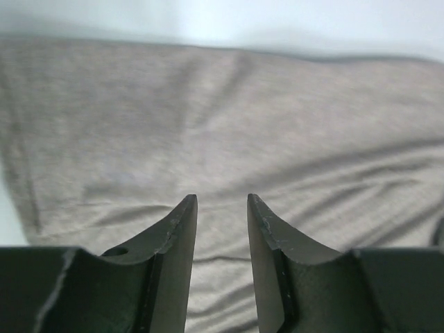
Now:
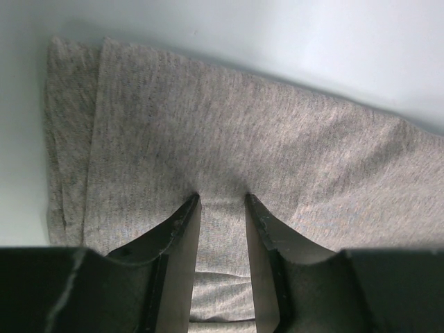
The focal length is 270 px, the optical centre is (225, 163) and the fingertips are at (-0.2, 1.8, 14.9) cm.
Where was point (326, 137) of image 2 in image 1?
[183, 75]
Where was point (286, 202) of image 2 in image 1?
[173, 130]
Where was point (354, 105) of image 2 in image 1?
[194, 48]
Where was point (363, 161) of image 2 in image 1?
[224, 87]
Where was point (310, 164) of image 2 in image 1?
[180, 97]
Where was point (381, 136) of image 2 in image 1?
[230, 66]
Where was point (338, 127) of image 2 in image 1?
[190, 67]
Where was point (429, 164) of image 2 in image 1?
[277, 78]
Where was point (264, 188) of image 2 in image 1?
[153, 122]
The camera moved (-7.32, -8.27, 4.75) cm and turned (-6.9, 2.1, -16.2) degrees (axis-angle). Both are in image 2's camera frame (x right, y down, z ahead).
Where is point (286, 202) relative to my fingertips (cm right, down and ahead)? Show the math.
In image 1: (173, 130)
Lens distortion: small
With the camera's turn undone = (173, 130) rotated by (6.9, -2.1, 16.2) degrees = (178, 81)
Shift in y = 81 - 202 = -121 px
Pixels from centre = 81 - 163 = -82 px
Depth = (focal length · move down - pixels from centre · move ahead) / shift = (270 · (-8.27) - (-82) · 4.75) / (-121) = (-2232.9 - (-389.5)) / (-121) = -1843.4 / (-121) = 15.2 cm
Right of the camera = (x - centre x) · depth / focal length = (286 - 225) · 15.2 / 270 = 3.4 cm
Down from the camera = (y - centre y) · depth / focal length = (202 - 163) · 15.2 / 270 = 2.2 cm
From the fingertips = (right, down, depth) - fingertips = (3.4, 2.2, 15.2) - (-0.2, 1.8, 14.9) = (3.6, 0.4, 0.3) cm
Is that point where the fingertips would close? maybe
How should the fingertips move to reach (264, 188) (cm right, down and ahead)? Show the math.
In image 1: (153, 122)
Lens distortion: small
With the camera's turn undone = (153, 122) rotated by (6.9, -2.1, 16.2) degrees = (160, 67)
Shift in y = 67 - 188 = -121 px
Pixels from centre = 67 - 163 = -96 px
Depth = (focal length · move down - pixels from centre · move ahead) / shift = (270 · (-8.27) - (-96) · 4.75) / (-121) = (-2232.9 - (-456)) / (-121) = -1776.9 / (-121) = 14.7 cm
Right of the camera = (x - centre x) · depth / focal length = (264 - 225) · 14.7 / 270 = 2.1 cm
Down from the camera = (y - centre y) · depth / focal length = (188 - 163) · 14.7 / 270 = 1.4 cm
From the fingertips = (right, down, depth) - fingertips = (2.1, 1.4, 14.7) - (-0.2, 1.8, 14.9) = (2.3, -0.4, -0.2) cm
Is that point where the fingertips would close? maybe
